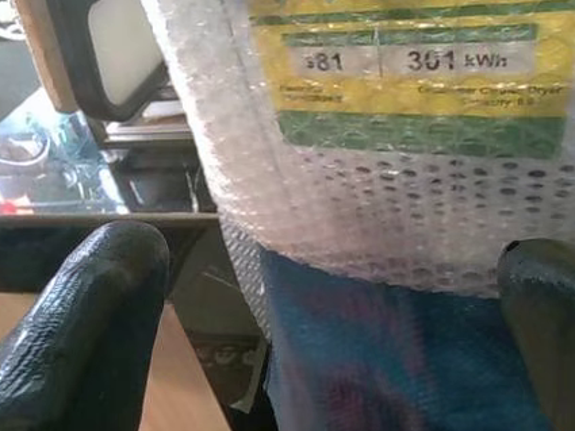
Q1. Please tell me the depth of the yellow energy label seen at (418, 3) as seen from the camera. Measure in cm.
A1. About 12.8 centimetres

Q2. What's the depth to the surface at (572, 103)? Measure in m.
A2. About 0.133 metres

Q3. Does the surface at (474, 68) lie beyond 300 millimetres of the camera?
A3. No

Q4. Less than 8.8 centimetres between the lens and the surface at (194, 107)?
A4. No

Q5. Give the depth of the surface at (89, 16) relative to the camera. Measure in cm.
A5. About 31.7 centimetres

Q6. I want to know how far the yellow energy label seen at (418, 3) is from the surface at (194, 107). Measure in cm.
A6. About 9.2 centimetres

